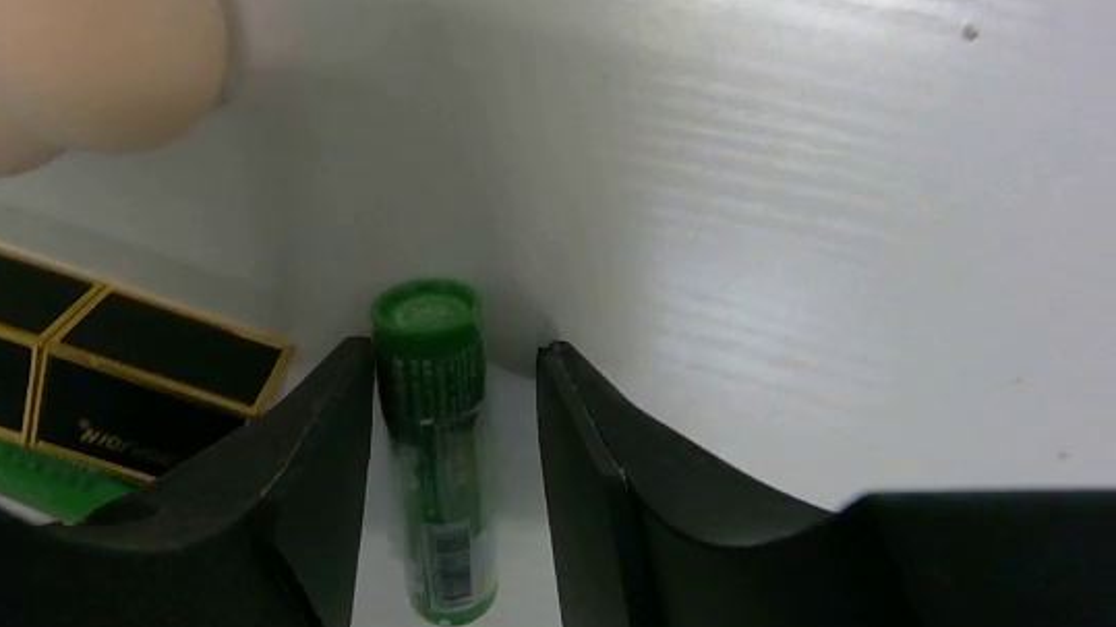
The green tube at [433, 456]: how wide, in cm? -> 1.5cm
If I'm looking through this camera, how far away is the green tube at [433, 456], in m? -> 0.139m
